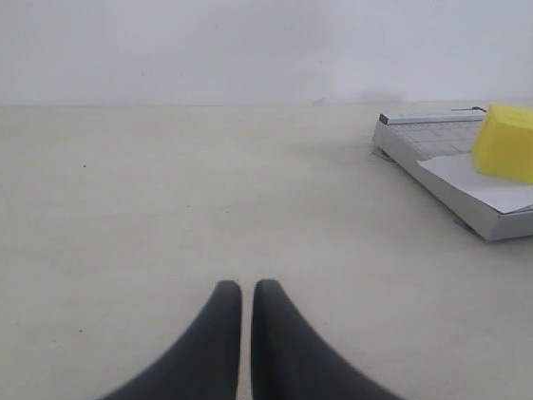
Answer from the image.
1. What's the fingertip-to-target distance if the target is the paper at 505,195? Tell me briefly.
Looks like 0.443 m.
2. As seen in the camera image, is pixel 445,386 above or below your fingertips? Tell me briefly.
In the camera image, pixel 445,386 is below the fingertips.
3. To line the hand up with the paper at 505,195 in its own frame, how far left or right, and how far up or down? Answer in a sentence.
Shift 0.270 m to the right and 0.084 m down.
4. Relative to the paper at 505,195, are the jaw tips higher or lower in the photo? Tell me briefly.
The jaw tips are lower in the photo.
